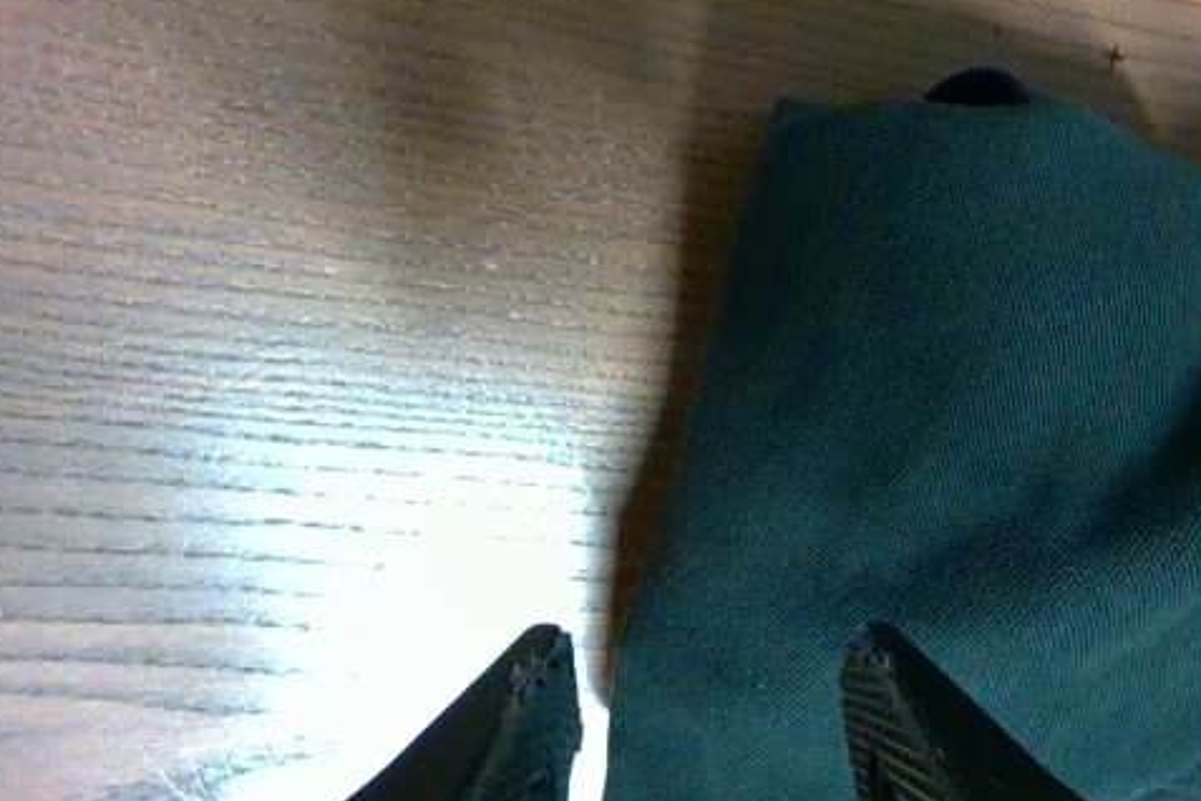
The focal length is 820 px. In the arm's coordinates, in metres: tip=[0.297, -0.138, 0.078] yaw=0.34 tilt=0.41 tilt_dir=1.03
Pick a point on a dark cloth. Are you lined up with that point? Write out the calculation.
Dark cloth: pixel (1101, 416)
Spot straight below the gripper: (582, 455)
Offset right in the image: about 0.079 m
Offset up in the image: about 0.018 m
Image right, in the arm's axes = (cos(yaw), sin(yaw)) = (cos(0.34), sin(0.34)) = (0.943, 0.333)
Image up, in the arm's axes = (-sin(yaw), cos(yaw)) = (-0.333, 0.943)
Move = offset right * image right + offset up * image up = 0.079 * (0.943, 0.333) + 0.018 * (-0.333, 0.943) = (0.069, 0.043) m
New position = tip + move = (0.297, -0.138) + (0.069, 0.043) = (0.366, -0.095) m
Length of the move = sqrt(0.069^2 + 0.043^2) = 0.081 m
Lined up (within 0.02 m)? 0.081 >= 0.02, so no
